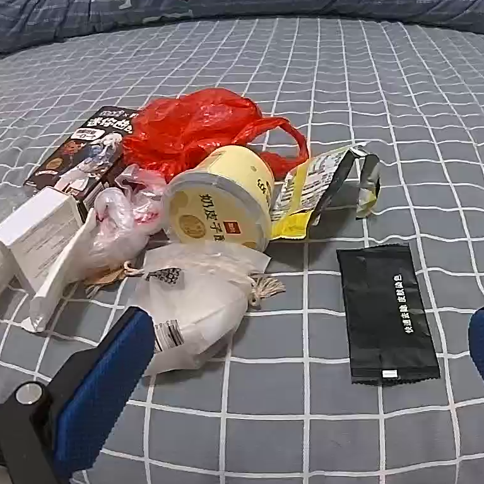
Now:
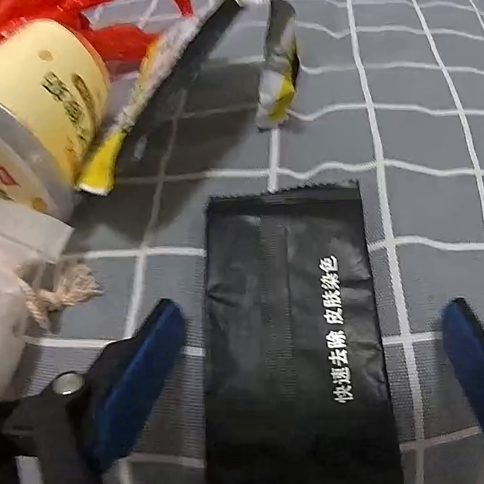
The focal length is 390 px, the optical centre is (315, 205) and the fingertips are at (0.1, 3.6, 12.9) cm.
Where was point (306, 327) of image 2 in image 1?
[389, 303]
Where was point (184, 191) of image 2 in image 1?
[320, 246]
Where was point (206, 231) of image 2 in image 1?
[338, 264]
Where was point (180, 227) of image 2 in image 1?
[323, 262]
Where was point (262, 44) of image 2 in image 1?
[359, 174]
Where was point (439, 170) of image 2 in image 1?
[448, 239]
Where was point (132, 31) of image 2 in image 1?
[273, 155]
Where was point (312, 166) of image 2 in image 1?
[384, 237]
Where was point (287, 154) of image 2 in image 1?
[371, 231]
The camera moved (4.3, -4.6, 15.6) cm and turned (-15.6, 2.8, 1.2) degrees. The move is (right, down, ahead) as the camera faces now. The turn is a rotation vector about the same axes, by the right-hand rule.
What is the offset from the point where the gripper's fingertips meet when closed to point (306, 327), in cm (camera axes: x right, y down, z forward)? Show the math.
Same point in image 1: (389, 303)
Lens distortion: small
With the camera's turn undone = (389, 303) rotated by (15.6, -2.8, -1.2) degrees = (368, 193)
Shift in y = 193 - 327 = -134 px
Pixels from centre = 193 - 205 = -12 px
Depth = (focal length × move down - pixels from centre × move ahead) / shift = (390 × (-4.6) - (-12) × 15.6) / (-134) = (-1794 - (-187.2)) / (-134) = -1606.8 / (-134) = 12.0 cm
Right of the camera ≈ -0.3 cm
Down from the camera ≈ 3.9 cm
From the fingertips = (right, down, depth) - fingertips = (-0.3, 3.9, 12.0) - (0.1, 3.6, 12.9) = (-0.4, 0.3, -0.9) cm
Would the fingertips close on that exact spot? yes
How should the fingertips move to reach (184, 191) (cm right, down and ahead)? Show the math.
Same point in image 1: (320, 246)
Lens distortion: small
With the camera's turn undone = (320, 246) rotated by (15.6, -2.8, -1.2) degrees = (301, 139)
Shift in x = 301 - 184 = 117 px
Pixels from centre = 301 - 315 = -14 px
Depth = (focal length × move right - pixels from centre × move ahead) / shift = (390 × 4.3 - (-14) × 15.6) / 117 = (1677 - (-218.4)) / 117 = 1895.4 / 117 = 16.2 cm
Right of the camera ≈ -5.7 cm
Down from the camera ≈ -0.6 cm
From the fingertips = (right, down, depth) - fingertips = (-5.7, -0.6, 16.2) - (0.1, 3.6, 12.9) = (-5.8, -4.2, 3.3) cm
Would the fingertips close on that exact spot? no
